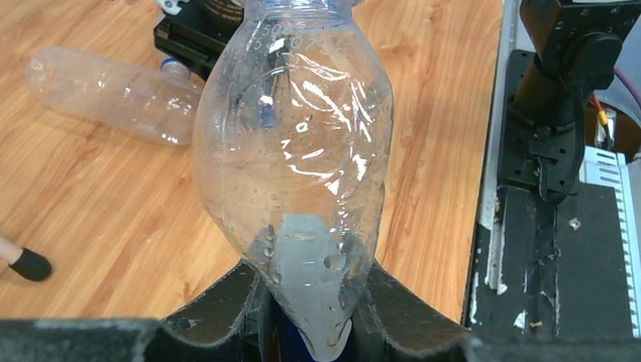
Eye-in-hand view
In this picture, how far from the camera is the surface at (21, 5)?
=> roughly 56.1 centimetres
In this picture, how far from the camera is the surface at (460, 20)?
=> roughly 55.8 centimetres
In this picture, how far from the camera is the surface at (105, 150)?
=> roughly 41.8 centimetres
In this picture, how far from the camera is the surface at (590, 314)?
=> roughly 32.7 centimetres
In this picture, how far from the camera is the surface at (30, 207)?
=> roughly 37.8 centimetres
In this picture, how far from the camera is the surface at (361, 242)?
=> roughly 9.0 centimetres
